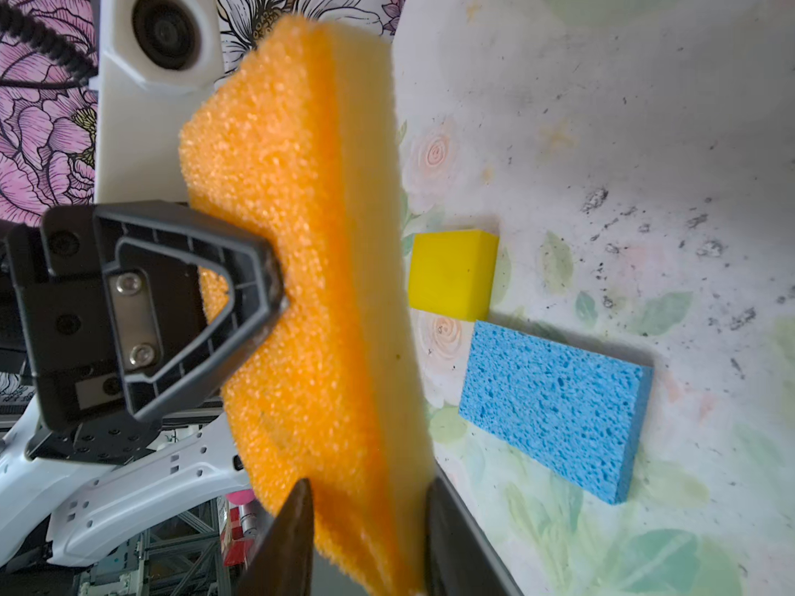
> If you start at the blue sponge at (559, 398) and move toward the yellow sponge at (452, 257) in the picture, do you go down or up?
up
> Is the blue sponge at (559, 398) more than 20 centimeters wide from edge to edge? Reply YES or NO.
NO
